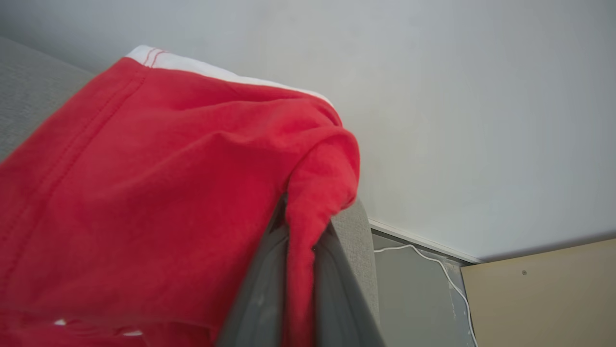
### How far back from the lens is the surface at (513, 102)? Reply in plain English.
The distance between the lens and the surface at (513, 102) is 31.0 cm.

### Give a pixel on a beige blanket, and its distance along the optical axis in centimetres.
This photo doesn't show any beige blanket.

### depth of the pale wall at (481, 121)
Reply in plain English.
The camera is separated from the pale wall at (481, 121) by 33.9 cm.

